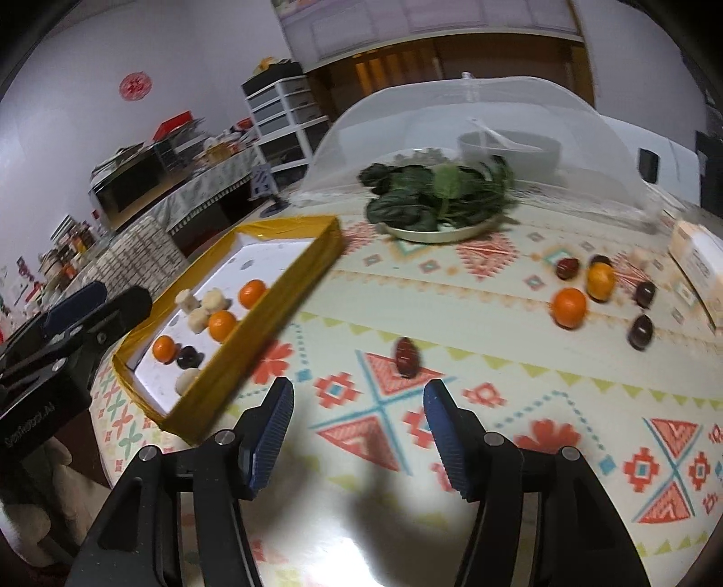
**Question:** Measure how far pixel (220,458) and pixel (346,369) are from each other. Use inches. Format: JSON
**Answer:** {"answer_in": 6.4}

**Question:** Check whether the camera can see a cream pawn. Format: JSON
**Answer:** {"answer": false}

**Question:** Locate a patterned tablecloth and estimate the distance from the camera (inches). Format: JSON
**Answer:** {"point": [519, 406], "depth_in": 6.2}

